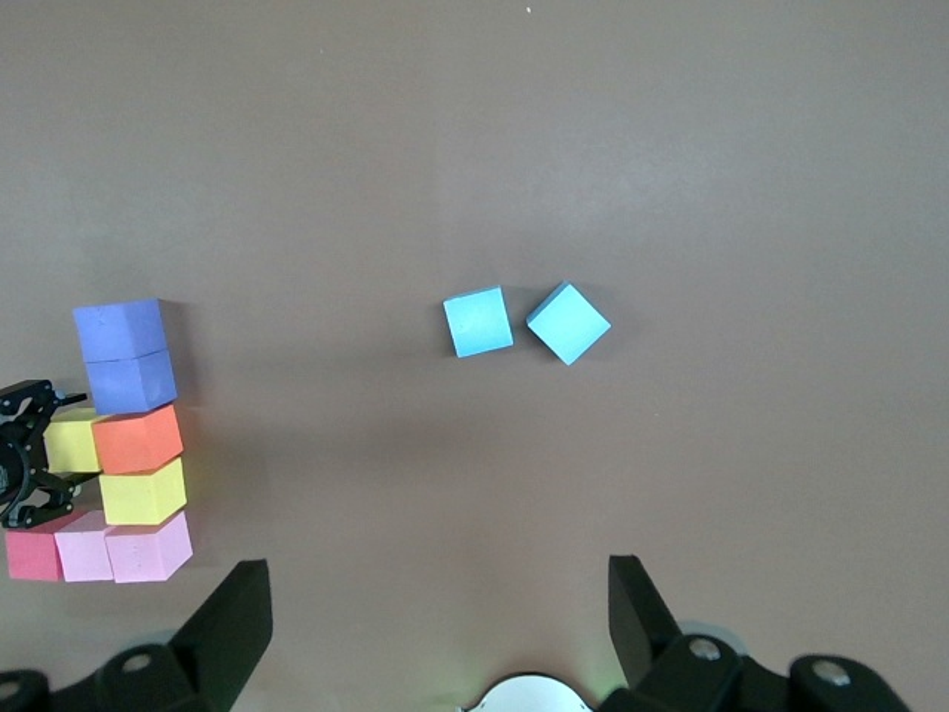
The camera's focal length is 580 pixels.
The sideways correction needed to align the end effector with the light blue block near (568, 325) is 10.7 centimeters right.
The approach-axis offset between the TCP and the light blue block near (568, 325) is 42.8 centimeters.
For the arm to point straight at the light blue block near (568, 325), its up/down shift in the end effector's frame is 4.4 centimeters up.
